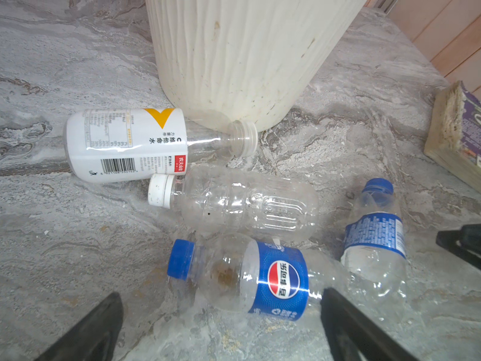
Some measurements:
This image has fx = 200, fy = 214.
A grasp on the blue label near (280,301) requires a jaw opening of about 4.1 cm.
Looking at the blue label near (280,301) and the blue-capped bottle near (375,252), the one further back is the blue-capped bottle.
